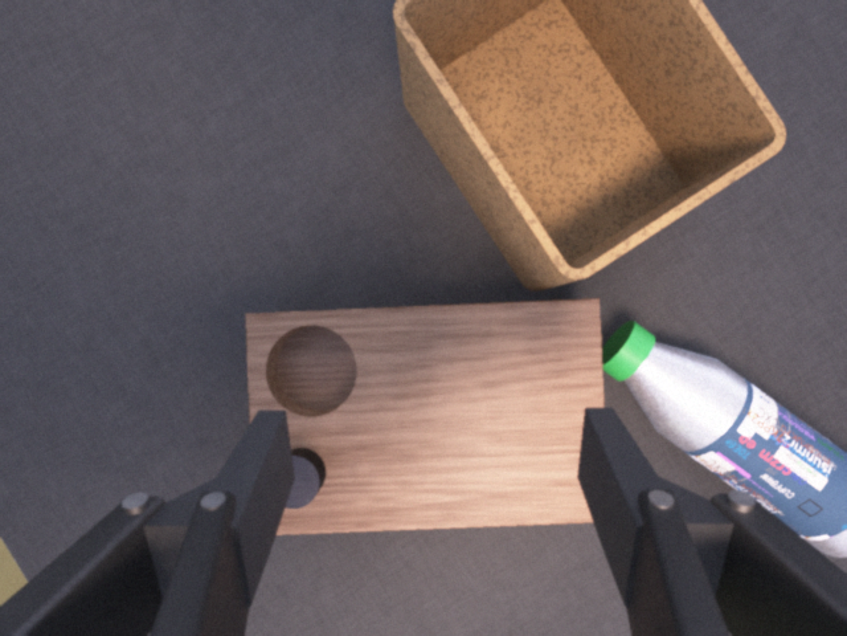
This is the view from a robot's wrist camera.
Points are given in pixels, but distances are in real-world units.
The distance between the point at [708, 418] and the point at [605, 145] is 15.7 centimeters.
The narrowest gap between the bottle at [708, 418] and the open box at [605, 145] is 3.8 centimeters.
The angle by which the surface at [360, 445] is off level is 0°.
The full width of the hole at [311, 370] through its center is 4.4 centimeters.
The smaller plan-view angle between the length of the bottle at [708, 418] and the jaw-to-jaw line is 37°.
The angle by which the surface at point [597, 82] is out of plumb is 90°.
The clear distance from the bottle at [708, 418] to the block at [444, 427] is 0.6 centimeters.
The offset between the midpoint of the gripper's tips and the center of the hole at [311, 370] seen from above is 5.9 centimeters.
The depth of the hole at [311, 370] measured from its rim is 2.0 centimeters.
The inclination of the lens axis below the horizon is 89°.
